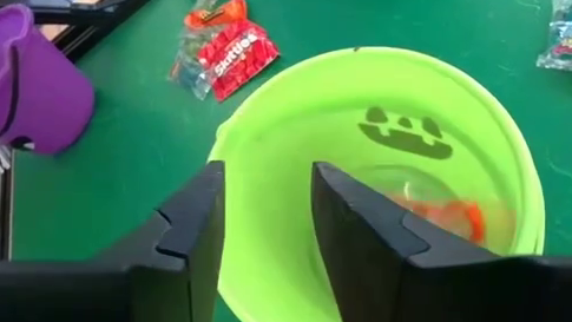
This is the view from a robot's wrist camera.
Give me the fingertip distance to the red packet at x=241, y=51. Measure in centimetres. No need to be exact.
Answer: 30 cm
